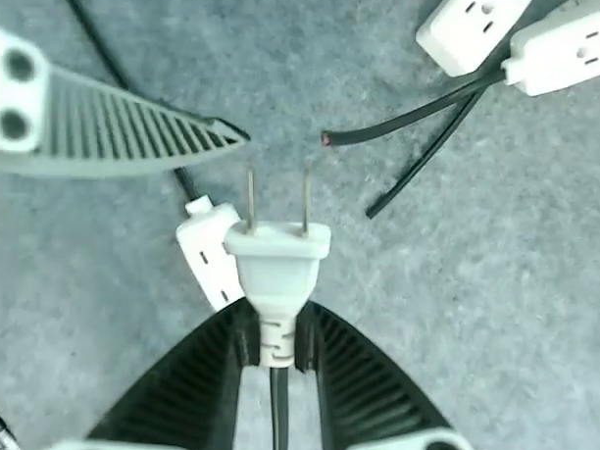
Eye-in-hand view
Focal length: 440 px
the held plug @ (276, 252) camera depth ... 11.1 centimetres
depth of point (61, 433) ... 24.4 centimetres
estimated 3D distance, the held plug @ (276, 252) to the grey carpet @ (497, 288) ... 18.2 centimetres
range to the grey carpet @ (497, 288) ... 24.7 centimetres
